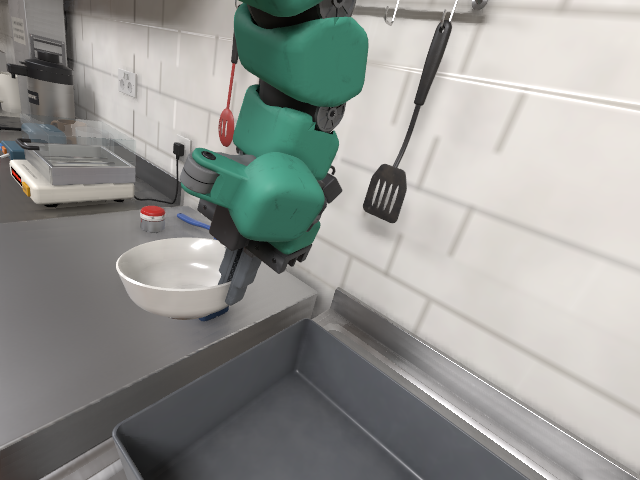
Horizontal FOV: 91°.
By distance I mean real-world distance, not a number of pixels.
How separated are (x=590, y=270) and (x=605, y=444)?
28.7cm

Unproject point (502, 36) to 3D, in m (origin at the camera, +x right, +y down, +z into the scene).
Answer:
(0.286, -0.319, 0.496)

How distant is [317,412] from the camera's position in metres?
0.520

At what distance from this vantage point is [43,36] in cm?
141.2

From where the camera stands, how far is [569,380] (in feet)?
1.711

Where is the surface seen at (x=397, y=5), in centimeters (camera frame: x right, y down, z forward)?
(13.2, -40.0, 53.9)

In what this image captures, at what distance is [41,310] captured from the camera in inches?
21.49

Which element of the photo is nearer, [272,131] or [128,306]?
[272,131]

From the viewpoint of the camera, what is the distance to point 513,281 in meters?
0.546

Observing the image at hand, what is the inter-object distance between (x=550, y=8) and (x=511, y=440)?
0.699 m

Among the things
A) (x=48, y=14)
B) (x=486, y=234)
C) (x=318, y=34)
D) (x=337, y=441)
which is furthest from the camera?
(x=48, y=14)

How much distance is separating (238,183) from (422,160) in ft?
1.567

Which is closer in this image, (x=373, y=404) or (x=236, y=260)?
(x=236, y=260)

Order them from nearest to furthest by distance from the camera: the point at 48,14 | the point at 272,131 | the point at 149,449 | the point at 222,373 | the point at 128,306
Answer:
the point at 272,131 → the point at 149,449 → the point at 222,373 → the point at 128,306 → the point at 48,14

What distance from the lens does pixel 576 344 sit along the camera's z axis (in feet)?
1.664

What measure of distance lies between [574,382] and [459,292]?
8.60 inches

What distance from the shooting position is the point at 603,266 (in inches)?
18.51

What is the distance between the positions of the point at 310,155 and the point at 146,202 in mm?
1039

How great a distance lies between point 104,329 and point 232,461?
313 mm

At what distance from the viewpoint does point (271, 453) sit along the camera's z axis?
0.444m

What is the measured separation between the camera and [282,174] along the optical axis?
21.2 centimetres

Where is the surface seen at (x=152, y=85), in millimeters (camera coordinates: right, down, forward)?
(-604, -557, 1140)

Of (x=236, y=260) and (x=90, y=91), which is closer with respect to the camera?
(x=236, y=260)
